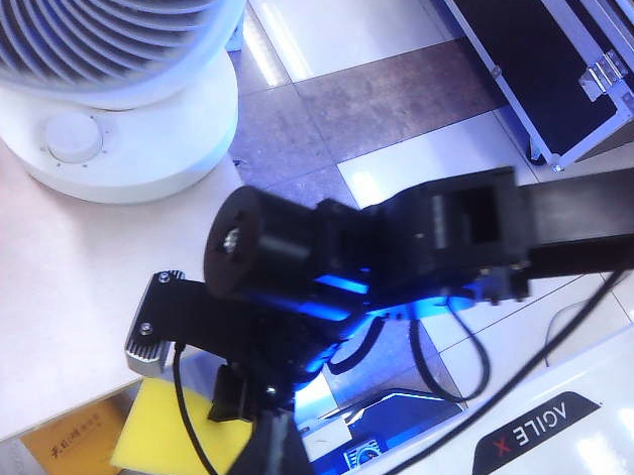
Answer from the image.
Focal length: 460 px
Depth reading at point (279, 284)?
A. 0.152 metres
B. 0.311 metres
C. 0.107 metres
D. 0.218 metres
D
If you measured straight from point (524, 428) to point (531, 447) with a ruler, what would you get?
0.017 metres
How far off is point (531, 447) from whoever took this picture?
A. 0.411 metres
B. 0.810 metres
A
